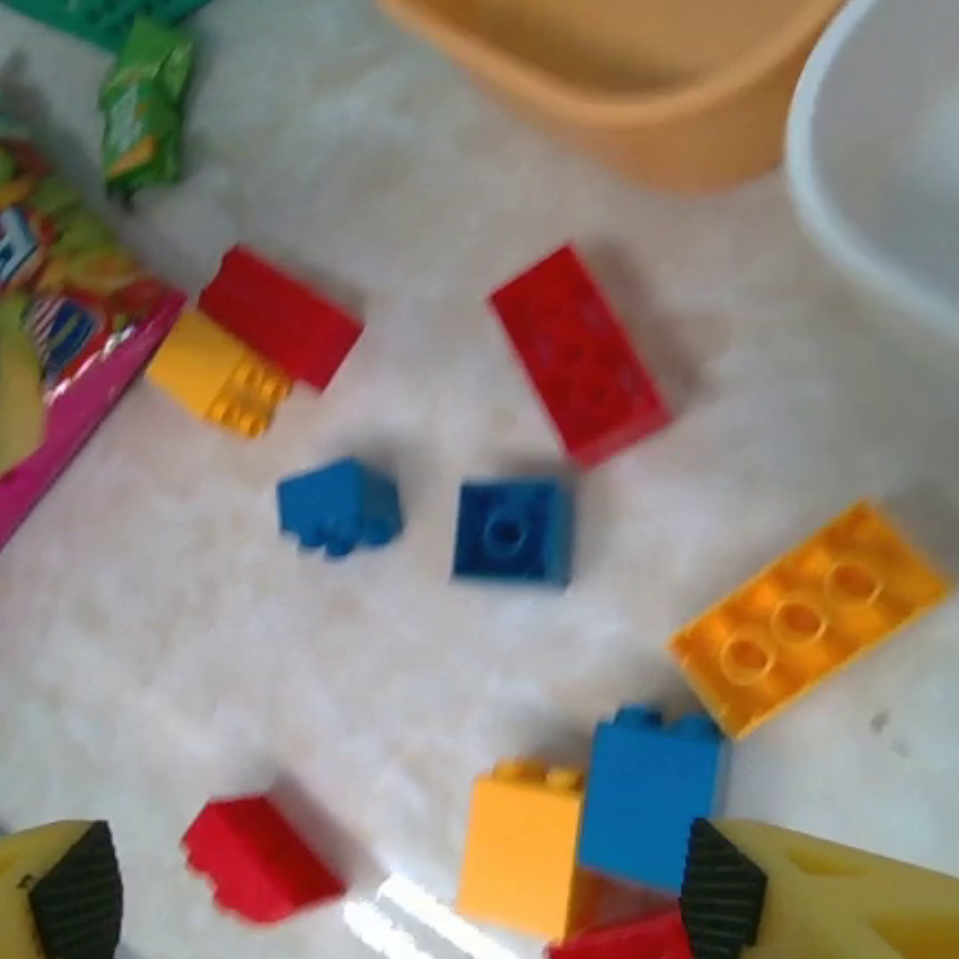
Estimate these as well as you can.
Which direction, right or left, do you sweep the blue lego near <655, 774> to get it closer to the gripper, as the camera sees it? left
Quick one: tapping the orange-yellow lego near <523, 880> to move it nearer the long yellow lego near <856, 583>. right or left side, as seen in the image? left
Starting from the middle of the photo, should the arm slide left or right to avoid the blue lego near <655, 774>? left
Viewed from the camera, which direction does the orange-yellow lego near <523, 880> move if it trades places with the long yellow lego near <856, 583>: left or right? right
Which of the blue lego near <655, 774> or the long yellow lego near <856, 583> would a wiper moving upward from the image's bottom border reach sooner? the blue lego
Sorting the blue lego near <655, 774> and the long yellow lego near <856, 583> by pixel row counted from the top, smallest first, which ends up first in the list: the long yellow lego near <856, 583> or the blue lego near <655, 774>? the long yellow lego
